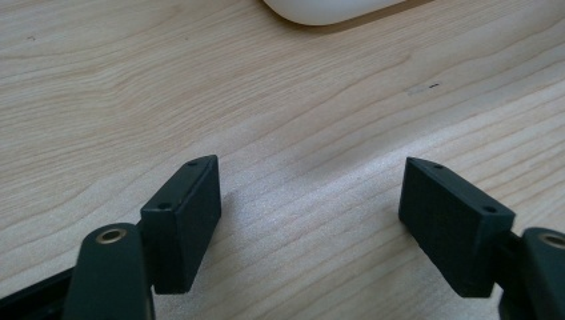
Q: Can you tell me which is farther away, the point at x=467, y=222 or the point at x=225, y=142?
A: The point at x=225, y=142.
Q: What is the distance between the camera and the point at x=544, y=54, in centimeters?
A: 14.8 cm.
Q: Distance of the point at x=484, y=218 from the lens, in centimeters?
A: 6.0 cm.
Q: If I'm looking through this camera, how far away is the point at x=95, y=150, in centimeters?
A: 12.1 cm.
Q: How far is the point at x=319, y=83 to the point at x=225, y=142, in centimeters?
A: 5.3 cm.
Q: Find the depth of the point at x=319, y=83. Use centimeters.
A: 13.9 cm.
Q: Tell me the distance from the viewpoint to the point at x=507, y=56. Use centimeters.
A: 14.8 cm.
